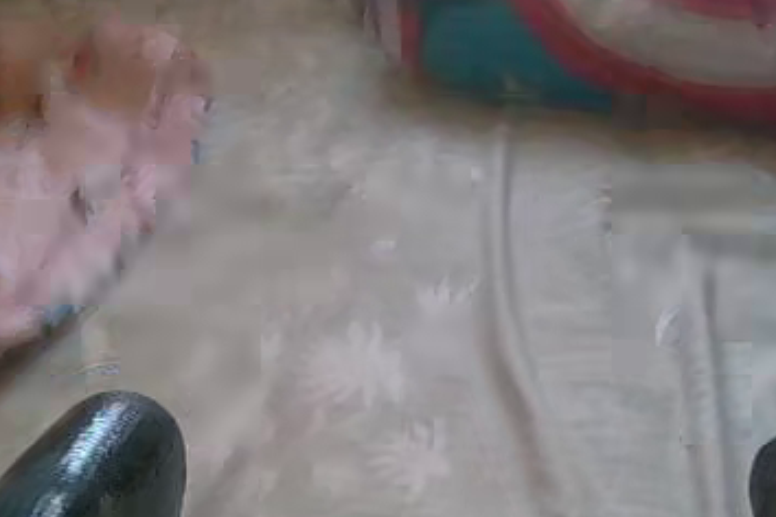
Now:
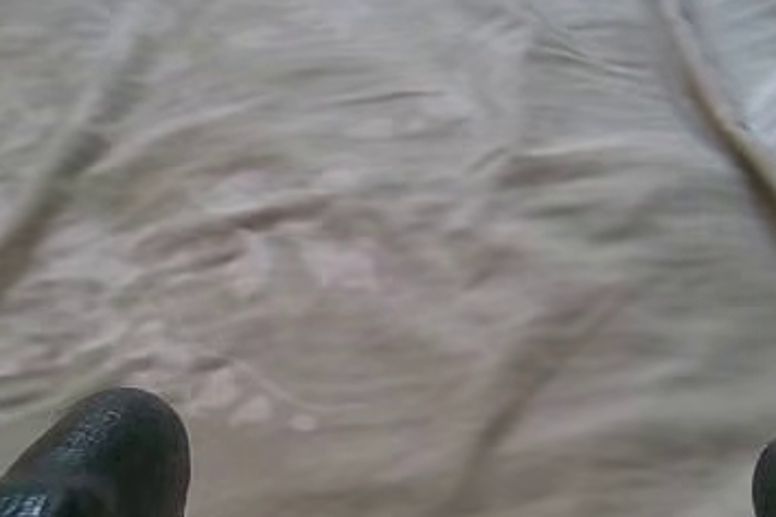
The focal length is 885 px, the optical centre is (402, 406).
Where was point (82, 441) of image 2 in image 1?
on the gripper
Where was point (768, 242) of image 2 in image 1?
out of view
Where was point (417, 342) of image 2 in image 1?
out of view
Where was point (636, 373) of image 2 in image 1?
out of view
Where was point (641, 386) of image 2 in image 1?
out of view
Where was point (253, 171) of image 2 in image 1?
out of view
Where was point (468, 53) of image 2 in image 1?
out of view
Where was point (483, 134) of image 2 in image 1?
out of view
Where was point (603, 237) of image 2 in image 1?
out of view
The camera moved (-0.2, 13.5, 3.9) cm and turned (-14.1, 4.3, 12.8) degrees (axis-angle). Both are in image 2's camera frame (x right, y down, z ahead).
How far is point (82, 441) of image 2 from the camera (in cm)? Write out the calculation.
Same point in image 1: it moves with the camera, so can't triangulate
Estimated depth ≈ 8.4 cm
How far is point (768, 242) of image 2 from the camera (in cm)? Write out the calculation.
Same point in image 1: out of view, so can't triangulate
Estimated depth ≈ 35.2 cm
